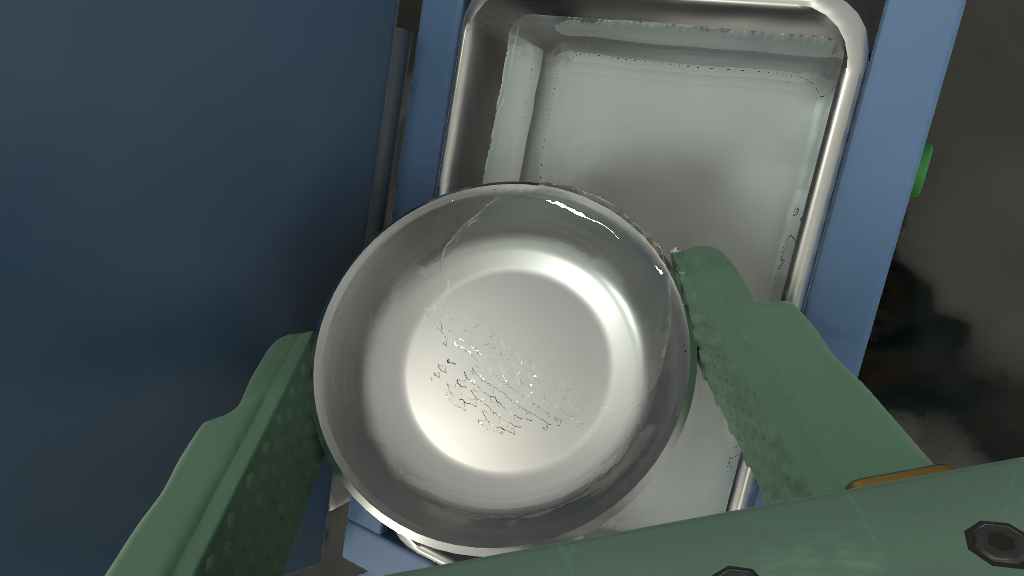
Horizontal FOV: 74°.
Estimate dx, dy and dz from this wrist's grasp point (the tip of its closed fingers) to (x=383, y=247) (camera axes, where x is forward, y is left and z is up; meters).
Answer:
(0.002, 0.026, 0.019)

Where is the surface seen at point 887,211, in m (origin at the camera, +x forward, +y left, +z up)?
(0.127, -0.070, 0.014)

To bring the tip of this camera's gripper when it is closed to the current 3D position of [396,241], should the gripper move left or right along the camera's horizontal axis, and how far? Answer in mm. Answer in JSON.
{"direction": "left", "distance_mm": 24}

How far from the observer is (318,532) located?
0.622ft

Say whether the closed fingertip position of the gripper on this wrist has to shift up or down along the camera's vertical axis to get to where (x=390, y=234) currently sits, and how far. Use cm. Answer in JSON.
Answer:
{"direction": "up", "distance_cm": 2.2}

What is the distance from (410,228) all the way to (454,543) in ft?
0.228

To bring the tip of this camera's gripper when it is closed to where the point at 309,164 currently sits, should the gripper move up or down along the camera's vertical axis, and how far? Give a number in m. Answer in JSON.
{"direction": "up", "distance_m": 0.038}

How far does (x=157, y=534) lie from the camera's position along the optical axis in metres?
0.098

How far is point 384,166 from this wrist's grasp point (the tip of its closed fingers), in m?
0.054

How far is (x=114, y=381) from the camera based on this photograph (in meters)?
0.140

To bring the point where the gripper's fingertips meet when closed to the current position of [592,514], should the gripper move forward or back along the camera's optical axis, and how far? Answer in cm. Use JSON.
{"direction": "back", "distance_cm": 3.0}

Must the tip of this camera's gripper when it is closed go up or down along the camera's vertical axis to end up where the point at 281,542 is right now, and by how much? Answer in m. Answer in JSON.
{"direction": "down", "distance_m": 0.033}

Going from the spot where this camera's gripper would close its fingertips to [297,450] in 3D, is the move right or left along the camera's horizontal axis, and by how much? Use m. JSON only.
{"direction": "left", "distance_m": 0.038}

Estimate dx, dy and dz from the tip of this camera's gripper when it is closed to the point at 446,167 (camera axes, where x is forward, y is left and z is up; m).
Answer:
(0.017, 0.013, 0.039)

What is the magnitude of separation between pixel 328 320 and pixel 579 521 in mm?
67

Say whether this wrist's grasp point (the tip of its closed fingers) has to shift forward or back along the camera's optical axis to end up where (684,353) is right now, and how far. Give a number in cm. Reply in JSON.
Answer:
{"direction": "back", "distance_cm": 2.0}

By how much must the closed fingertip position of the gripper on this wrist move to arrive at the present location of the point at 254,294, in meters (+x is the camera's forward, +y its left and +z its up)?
(0.005, 0.057, 0.008)

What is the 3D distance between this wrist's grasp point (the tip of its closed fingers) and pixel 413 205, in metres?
0.045

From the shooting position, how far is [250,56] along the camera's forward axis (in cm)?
14.3
